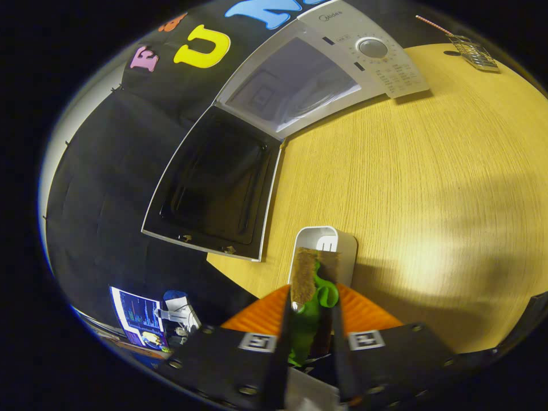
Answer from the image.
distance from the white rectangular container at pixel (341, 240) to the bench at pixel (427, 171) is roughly 142 mm
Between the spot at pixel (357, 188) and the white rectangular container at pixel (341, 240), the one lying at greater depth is the spot at pixel (357, 188).
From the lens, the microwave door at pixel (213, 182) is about 345 mm away.
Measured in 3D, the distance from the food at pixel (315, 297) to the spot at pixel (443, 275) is 134 mm.
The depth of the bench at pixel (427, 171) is 161 mm.
